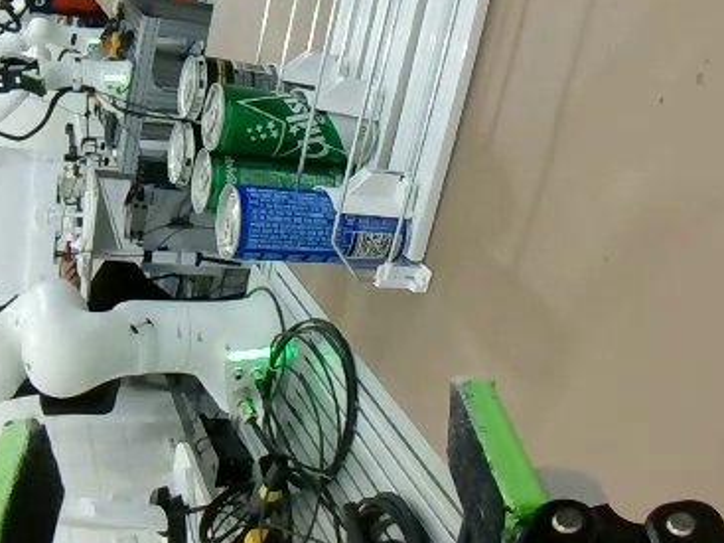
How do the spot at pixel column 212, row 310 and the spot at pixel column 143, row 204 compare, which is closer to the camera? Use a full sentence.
When the spot at pixel column 212, row 310 and the spot at pixel column 143, row 204 are compared by distance to the camera, the closer is the spot at pixel column 212, row 310.
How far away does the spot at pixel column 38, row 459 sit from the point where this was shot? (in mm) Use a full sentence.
The camera is separated from the spot at pixel column 38, row 459 by 128 mm.
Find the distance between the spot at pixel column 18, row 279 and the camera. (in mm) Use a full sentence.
From the lens, the spot at pixel column 18, row 279 is about 2509 mm away.
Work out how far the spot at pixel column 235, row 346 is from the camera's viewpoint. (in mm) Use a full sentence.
The spot at pixel column 235, row 346 lies at roughly 1067 mm from the camera.
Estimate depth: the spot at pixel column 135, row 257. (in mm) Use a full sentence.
From the viewpoint of this photo, the spot at pixel column 135, row 257 is 2977 mm away.
